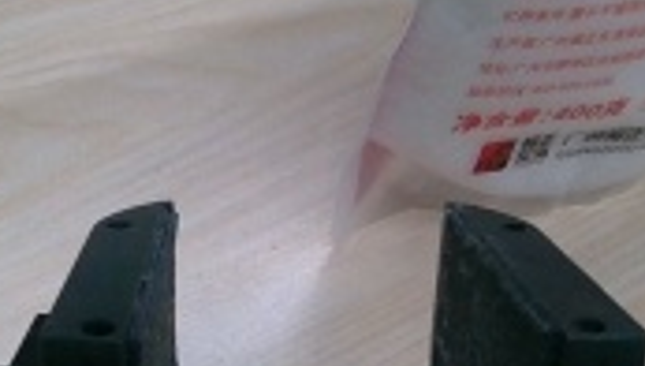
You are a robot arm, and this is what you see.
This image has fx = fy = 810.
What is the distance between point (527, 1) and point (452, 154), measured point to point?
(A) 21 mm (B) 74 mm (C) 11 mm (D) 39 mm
D
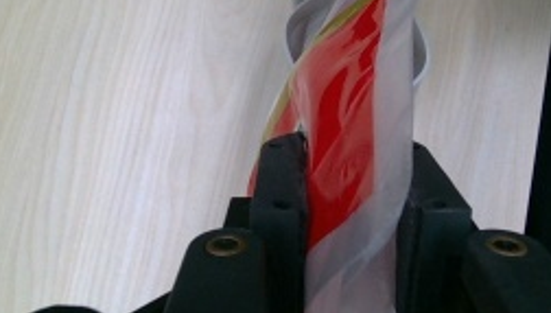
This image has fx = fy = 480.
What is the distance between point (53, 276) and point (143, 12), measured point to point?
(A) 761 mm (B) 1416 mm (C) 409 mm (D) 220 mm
D
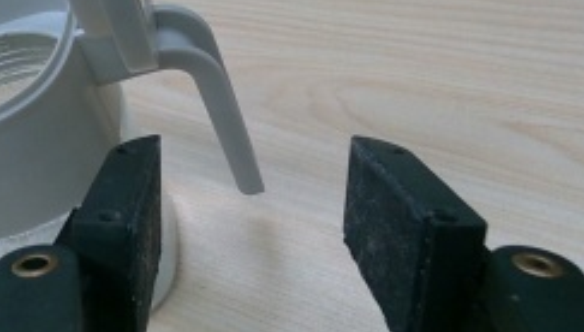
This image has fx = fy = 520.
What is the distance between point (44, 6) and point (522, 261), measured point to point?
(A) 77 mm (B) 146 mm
B
